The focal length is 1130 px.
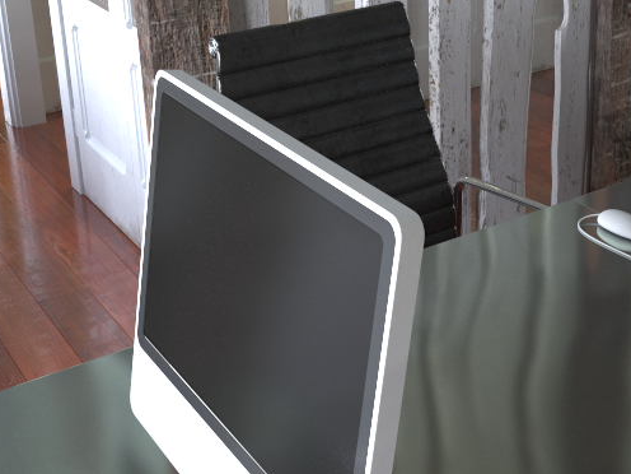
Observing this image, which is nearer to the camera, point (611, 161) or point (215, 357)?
point (215, 357)

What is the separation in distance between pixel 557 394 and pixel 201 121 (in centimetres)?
63

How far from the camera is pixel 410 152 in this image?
2248 mm

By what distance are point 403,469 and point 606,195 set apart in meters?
0.84

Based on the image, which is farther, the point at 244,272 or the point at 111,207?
the point at 111,207

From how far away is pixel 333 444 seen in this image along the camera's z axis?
99 cm

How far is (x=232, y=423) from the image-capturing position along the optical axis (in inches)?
45.4

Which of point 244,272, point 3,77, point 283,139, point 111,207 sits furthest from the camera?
point 3,77

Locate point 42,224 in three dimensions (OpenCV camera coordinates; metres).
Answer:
(-0.89, -0.05, 3.77)

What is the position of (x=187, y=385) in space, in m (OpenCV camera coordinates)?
(-0.13, 0.15, 1.24)

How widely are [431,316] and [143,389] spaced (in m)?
0.50

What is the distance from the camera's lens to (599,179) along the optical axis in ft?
10.2

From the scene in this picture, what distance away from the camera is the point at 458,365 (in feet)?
5.13

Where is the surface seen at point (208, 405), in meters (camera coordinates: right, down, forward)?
(-0.11, 0.17, 1.20)

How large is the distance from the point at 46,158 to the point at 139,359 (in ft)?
10.1

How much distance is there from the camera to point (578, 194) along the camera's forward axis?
10.3ft

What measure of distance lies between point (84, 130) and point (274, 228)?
2.87 meters

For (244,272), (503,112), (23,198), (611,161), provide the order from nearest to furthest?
(244,272)
(503,112)
(611,161)
(23,198)

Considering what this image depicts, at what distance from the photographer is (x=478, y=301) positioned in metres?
1.71

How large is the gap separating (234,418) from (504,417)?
0.44 metres

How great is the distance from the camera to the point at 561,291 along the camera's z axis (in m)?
1.73

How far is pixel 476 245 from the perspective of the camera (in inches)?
73.9

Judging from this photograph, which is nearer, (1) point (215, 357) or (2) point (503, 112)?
(1) point (215, 357)
